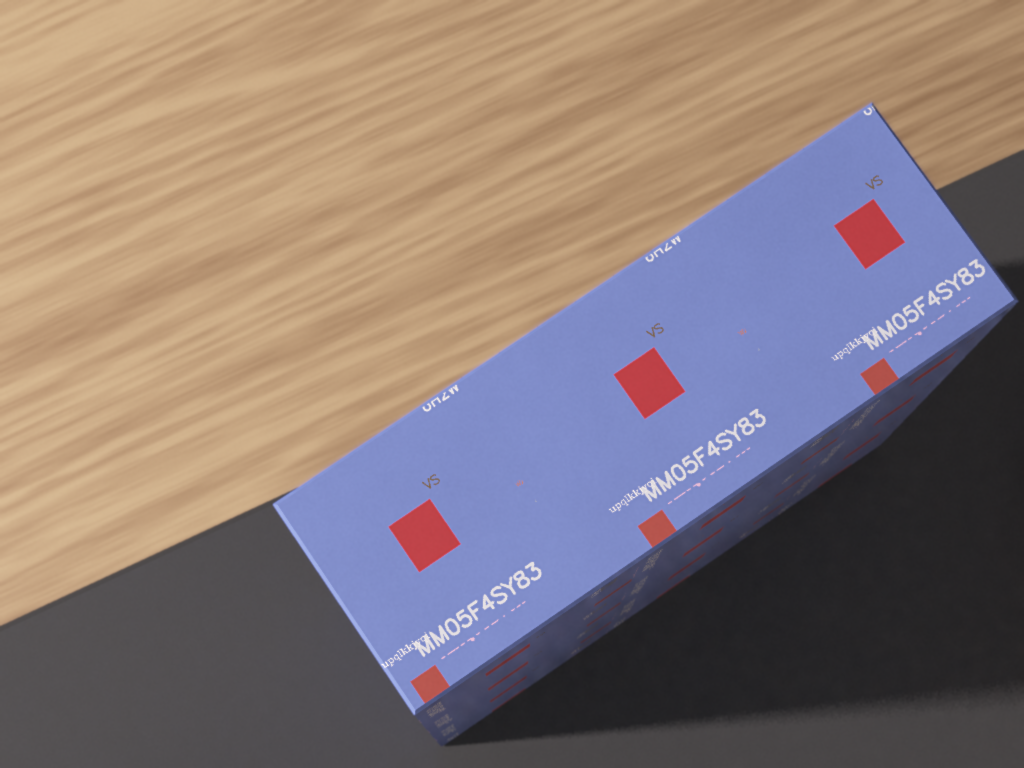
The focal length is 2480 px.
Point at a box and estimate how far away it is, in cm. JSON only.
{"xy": [648, 424], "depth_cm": 53.0}
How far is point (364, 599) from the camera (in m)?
0.523
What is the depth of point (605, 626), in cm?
68.5
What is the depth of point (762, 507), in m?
0.639
